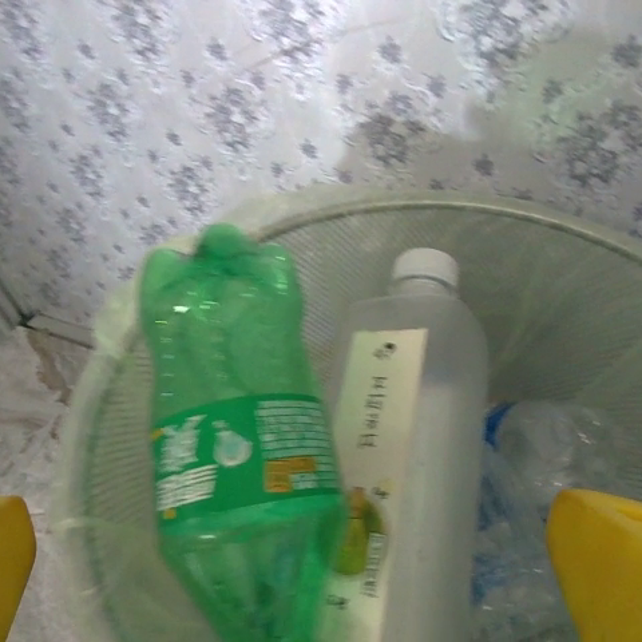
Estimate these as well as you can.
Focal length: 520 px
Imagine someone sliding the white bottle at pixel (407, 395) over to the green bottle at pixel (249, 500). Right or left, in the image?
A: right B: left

B

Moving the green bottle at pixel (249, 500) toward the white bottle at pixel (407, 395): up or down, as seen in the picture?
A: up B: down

A

